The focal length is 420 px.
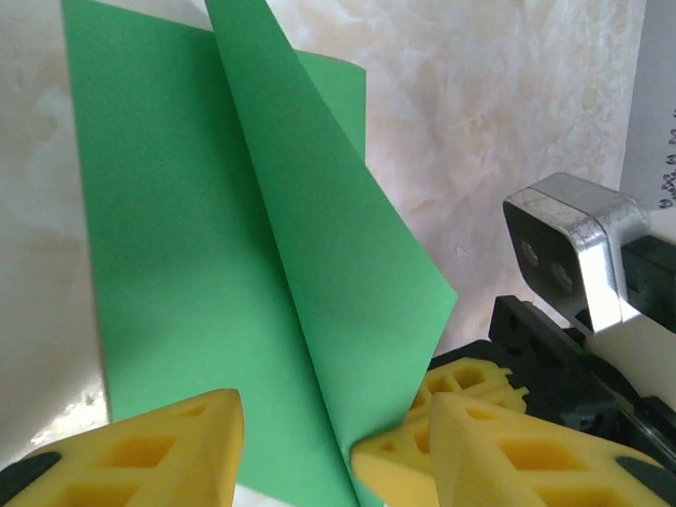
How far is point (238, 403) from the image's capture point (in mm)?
89

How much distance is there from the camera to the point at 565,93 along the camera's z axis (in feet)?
1.092

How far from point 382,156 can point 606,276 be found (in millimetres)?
90

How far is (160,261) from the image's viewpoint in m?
0.108

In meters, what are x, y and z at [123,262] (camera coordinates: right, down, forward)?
(-0.052, 0.002, 0.101)

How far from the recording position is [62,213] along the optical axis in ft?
0.296

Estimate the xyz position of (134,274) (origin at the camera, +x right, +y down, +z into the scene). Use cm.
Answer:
(-5.0, 0.5, 10.3)

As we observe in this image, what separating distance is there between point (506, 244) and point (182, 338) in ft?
0.752

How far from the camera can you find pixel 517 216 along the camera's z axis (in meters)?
0.142

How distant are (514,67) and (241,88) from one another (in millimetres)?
209

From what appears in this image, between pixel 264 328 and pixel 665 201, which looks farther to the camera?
pixel 665 201

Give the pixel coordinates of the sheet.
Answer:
[340, 275]

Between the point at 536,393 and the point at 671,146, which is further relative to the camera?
the point at 671,146

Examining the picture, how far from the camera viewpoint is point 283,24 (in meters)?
0.126

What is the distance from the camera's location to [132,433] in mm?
71

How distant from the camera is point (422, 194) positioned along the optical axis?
7.75 inches

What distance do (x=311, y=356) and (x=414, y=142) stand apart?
103 millimetres

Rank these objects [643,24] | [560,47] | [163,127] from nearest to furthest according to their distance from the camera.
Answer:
[163,127] < [560,47] < [643,24]
